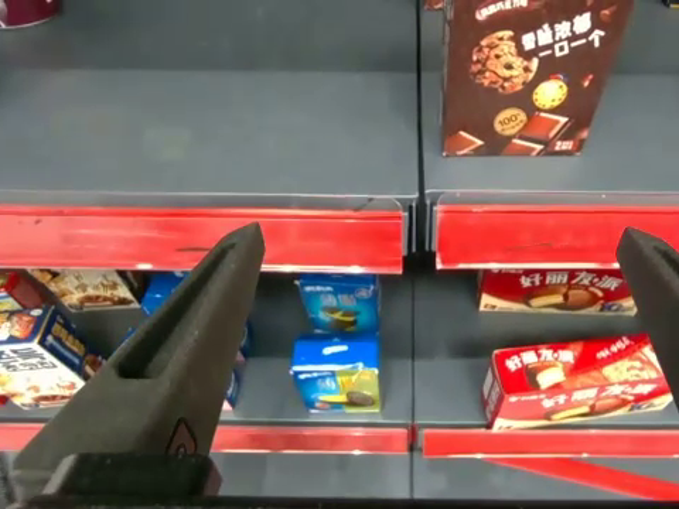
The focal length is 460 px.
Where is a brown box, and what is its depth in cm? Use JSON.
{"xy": [531, 48], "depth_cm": 25.3}
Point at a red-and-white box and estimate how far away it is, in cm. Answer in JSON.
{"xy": [562, 382], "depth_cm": 56.7}
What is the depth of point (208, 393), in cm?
9.0
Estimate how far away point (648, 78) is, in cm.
37.4
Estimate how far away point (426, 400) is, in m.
0.665
